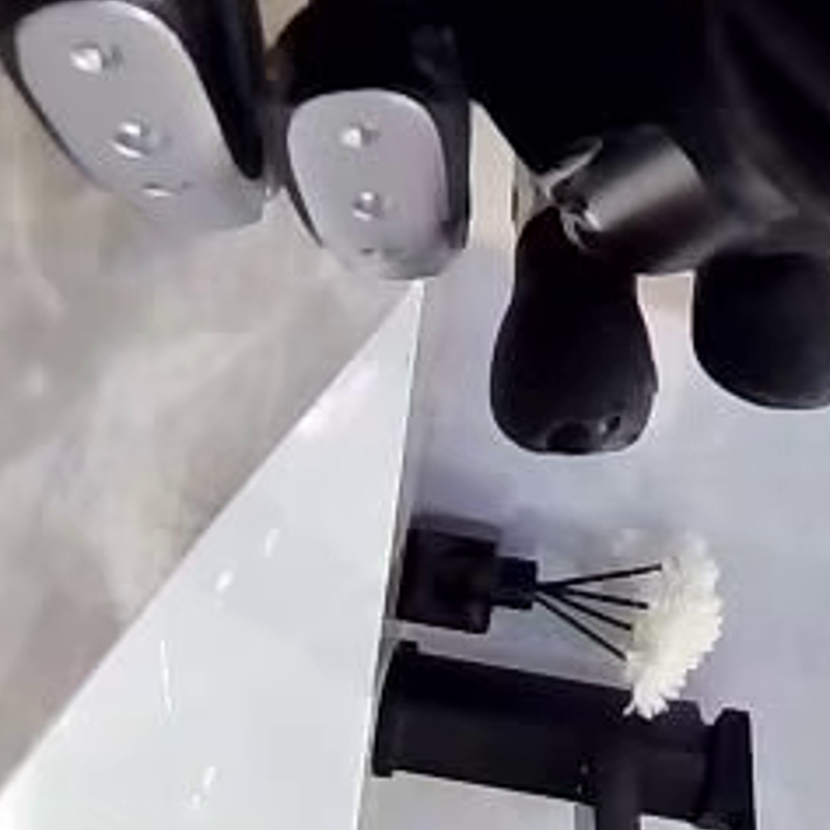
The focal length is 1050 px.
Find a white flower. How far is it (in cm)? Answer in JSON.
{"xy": [681, 618], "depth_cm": 42.9}
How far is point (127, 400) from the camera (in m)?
0.109
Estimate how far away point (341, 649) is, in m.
0.379
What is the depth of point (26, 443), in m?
0.087
